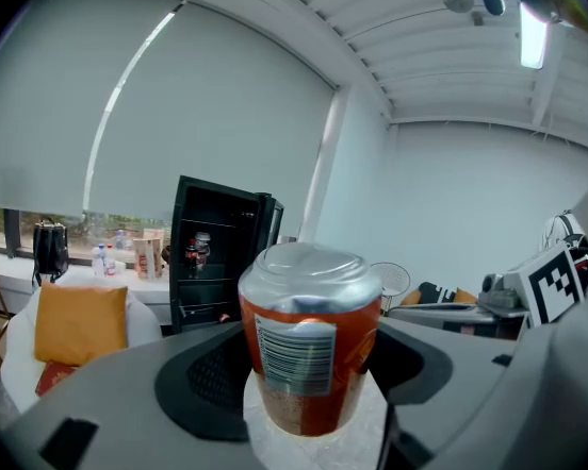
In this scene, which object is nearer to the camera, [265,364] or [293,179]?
[265,364]

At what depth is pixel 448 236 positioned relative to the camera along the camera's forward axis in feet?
4.47

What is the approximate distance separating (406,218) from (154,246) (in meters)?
2.51

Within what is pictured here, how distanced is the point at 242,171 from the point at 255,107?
1.765ft

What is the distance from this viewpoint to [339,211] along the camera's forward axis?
1.62m

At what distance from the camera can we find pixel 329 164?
4.788 feet

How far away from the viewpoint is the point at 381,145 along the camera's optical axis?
1.89m

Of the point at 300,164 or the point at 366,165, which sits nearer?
the point at 300,164

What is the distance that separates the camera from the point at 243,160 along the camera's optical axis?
3.814 ft

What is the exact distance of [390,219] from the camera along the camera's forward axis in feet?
6.17

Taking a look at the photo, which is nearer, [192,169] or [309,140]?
[192,169]

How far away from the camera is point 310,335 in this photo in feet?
0.20

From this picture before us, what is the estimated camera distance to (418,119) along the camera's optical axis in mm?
1574

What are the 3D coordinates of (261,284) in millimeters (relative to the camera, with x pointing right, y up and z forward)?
(-16, -24, 77)

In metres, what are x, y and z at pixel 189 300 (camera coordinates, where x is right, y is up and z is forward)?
(-0.660, -0.400, 0.869)

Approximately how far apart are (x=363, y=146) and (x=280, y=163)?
1.05m

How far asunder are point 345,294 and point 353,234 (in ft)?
6.30
